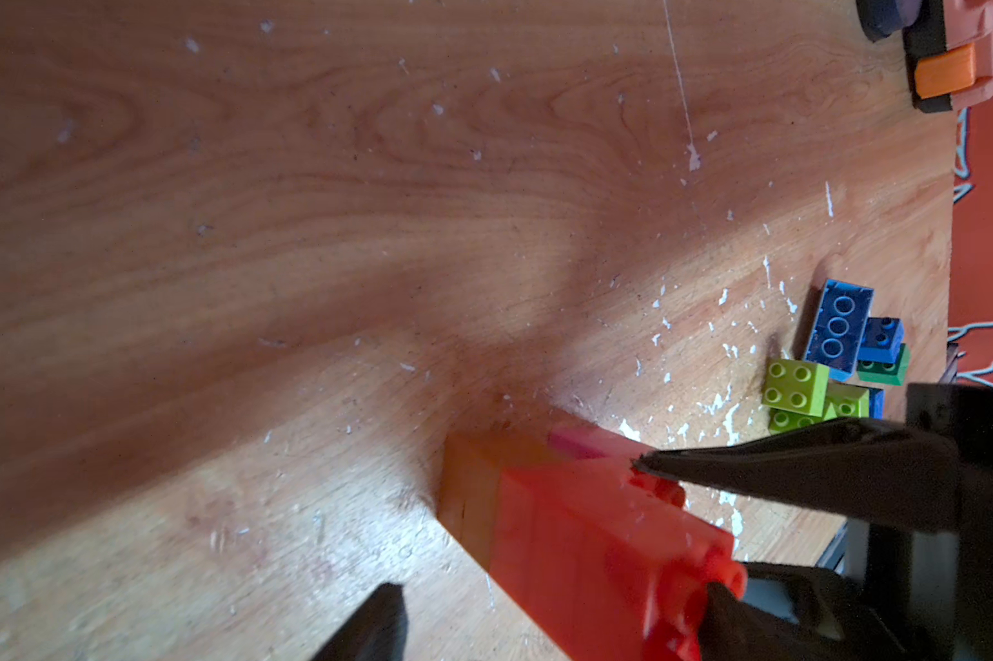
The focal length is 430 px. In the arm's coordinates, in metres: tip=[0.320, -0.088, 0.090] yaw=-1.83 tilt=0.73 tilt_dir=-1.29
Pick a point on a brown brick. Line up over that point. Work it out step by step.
Brown brick: at (476, 495)
Spot straight below the gripper: (420, 490)
Offset right in the picture ≈ 0.010 m
Offset up in the picture ≈ 0.004 m
Picture right, in the arm's axes = (cos(yaw), sin(yaw)) = (cos(-1.83), sin(-1.83)) = (-0.256, -0.967)
Picture up, in the arm's axes = (-sin(yaw), cos(yaw)) = (0.967, -0.256)
Move = offset right × picture right + offset up × picture up = 0.010 × (-0.256, -0.967) + 0.004 × (0.967, -0.256) = (0.001, -0.011) m
Goal = tip + move = (0.320, -0.088) + (0.001, -0.011) = (0.321, -0.099) m
Length of the move = √(0.001² + (-0.011)²) = 0.011 m
Lined up before the move (within 0.02 m)? 0.011 < 0.02, so yes
